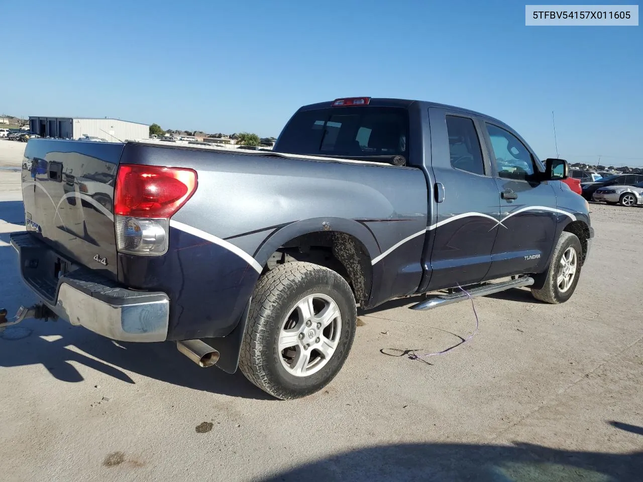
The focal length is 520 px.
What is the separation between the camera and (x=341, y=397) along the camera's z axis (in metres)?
3.36

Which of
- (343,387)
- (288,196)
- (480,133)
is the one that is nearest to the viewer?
(288,196)

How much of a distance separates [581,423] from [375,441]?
134 centimetres

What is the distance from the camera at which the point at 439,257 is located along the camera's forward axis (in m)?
4.08

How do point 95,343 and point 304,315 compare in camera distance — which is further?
point 95,343

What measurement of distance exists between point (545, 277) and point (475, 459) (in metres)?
3.34

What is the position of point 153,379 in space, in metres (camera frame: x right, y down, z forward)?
(-1.11, 0.91, 3.46)

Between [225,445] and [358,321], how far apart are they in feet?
7.43

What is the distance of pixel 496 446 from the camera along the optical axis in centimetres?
288

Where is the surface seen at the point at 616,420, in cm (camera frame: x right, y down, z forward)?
(183, 111, 326)

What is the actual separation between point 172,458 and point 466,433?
1624mm

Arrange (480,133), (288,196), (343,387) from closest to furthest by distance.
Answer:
(288,196) < (343,387) < (480,133)

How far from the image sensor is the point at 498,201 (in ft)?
14.8

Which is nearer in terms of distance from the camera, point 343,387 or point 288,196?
point 288,196

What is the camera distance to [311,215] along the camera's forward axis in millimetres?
3092

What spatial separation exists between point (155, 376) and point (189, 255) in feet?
4.30

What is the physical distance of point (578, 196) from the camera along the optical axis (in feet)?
19.5

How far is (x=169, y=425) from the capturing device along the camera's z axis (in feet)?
9.57

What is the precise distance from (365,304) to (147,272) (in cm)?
168

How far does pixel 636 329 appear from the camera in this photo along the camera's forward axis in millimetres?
5117

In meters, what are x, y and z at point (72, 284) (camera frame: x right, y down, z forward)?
(-1.30, 0.23, 2.73)

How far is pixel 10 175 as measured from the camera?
17906 millimetres

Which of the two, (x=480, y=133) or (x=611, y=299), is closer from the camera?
(x=480, y=133)
